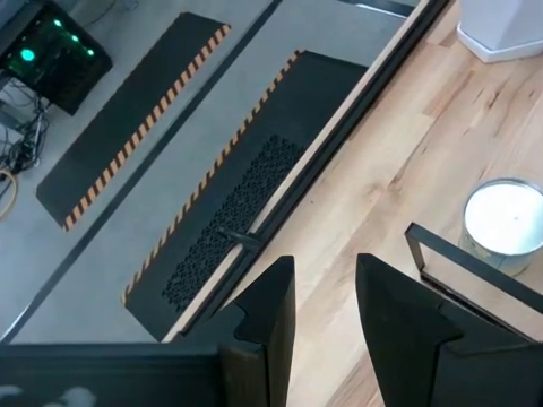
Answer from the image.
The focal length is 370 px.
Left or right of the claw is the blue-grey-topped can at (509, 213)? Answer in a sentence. The side of the gripper that the blue-grey-topped can at (509, 213) is on is the right.
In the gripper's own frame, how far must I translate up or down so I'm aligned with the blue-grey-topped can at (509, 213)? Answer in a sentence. The up/down move of the end effector in its own frame that lines it up with the blue-grey-topped can at (509, 213) is 5.2 cm down.
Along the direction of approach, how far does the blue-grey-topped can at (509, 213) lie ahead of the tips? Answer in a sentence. In the pointing direction, the distance still to close between the jaws and the blue-grey-topped can at (509, 213) is 18.5 cm.
